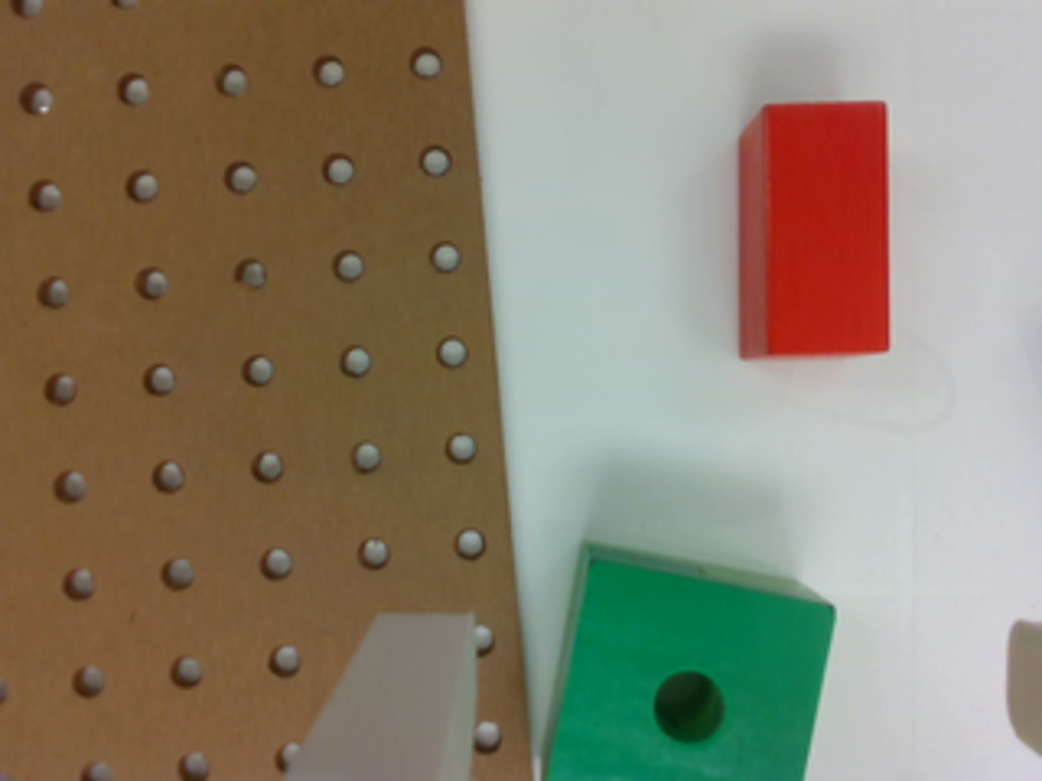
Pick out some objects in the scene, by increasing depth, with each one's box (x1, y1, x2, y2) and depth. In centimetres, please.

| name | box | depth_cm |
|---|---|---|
| green block with hole | [547, 547, 834, 781] | 23.0 |
| red rectangular block | [739, 104, 889, 358] | 23.0 |
| brown pegboard | [0, 0, 531, 781] | 25.4 |

